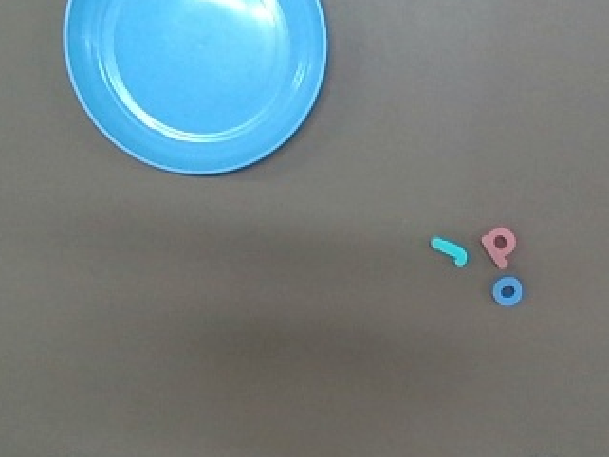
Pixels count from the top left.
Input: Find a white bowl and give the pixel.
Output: I don't see any white bowl in this image.
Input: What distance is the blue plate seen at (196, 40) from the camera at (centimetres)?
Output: Approximately 57.9cm.
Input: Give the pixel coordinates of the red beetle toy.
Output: The camera can't see the red beetle toy from here.
